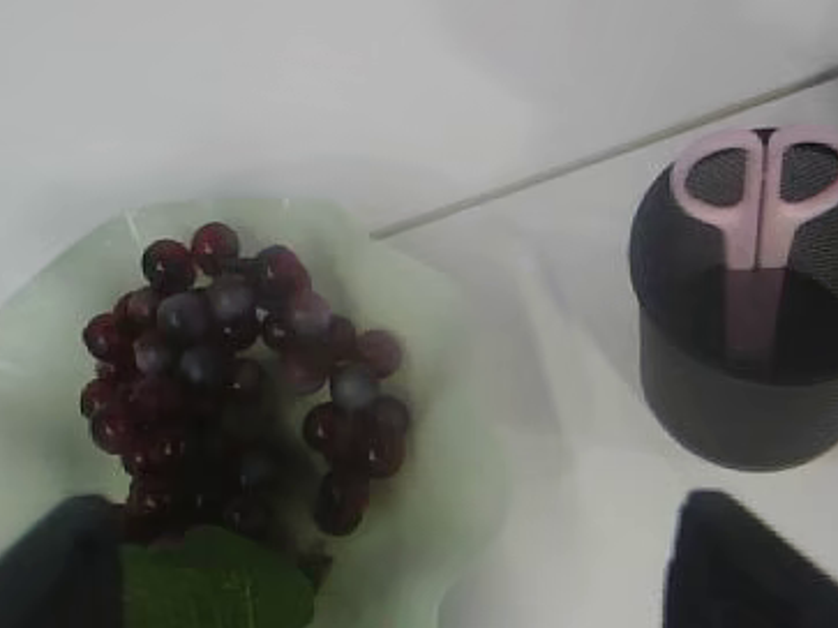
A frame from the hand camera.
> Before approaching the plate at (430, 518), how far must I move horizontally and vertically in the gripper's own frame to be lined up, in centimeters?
It's 1.7cm right and 15.4cm down.
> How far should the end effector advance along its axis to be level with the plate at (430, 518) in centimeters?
24.4cm or so.
